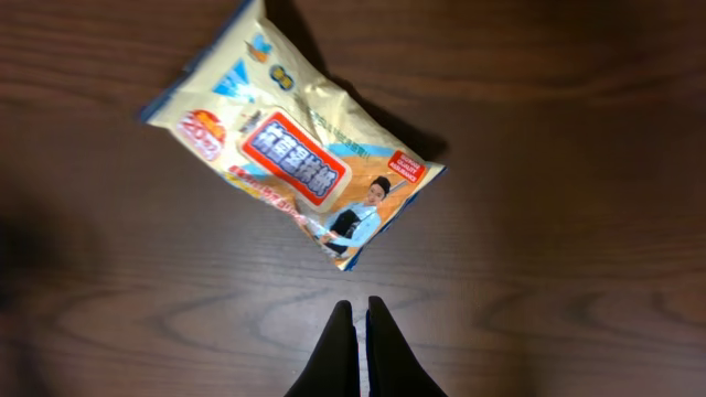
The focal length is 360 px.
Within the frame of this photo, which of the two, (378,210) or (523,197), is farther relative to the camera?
(523,197)

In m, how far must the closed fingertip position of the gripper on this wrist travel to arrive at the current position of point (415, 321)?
0.291

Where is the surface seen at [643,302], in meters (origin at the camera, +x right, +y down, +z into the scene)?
(0.294, 0.106, 0.355)

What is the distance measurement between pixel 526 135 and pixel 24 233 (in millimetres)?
485

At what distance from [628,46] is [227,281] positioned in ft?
1.379

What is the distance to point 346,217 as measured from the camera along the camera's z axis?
29.4cm

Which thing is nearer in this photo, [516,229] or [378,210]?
[378,210]

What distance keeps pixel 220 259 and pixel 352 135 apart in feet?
0.597

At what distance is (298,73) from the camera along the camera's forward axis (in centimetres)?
27.7

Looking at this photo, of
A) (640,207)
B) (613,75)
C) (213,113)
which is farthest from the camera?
(640,207)

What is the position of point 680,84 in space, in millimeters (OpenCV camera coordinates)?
(287, -98, 309)

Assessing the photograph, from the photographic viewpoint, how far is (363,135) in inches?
11.25

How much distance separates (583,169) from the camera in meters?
0.326

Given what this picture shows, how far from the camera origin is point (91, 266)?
35.3 centimetres

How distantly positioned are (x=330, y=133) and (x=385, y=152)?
0.152 feet

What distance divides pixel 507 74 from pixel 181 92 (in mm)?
270

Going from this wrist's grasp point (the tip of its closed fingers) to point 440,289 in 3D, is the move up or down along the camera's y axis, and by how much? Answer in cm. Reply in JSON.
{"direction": "down", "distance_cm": 5.7}

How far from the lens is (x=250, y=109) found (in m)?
0.277

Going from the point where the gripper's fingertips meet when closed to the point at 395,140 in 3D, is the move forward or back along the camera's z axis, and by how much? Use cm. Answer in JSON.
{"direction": "forward", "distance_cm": 19.4}

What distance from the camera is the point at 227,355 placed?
375mm

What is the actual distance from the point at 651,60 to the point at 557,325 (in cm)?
26.0

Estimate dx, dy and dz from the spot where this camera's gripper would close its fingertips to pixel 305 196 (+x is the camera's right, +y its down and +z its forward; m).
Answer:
(-0.036, -0.035, 0.198)

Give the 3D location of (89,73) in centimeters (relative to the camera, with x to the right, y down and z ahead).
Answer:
(-22.9, -10.9, 31.2)

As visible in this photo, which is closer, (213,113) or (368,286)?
(213,113)

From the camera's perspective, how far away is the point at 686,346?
36.5 centimetres

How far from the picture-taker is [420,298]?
357 mm

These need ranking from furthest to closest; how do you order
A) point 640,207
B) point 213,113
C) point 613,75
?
1. point 640,207
2. point 613,75
3. point 213,113
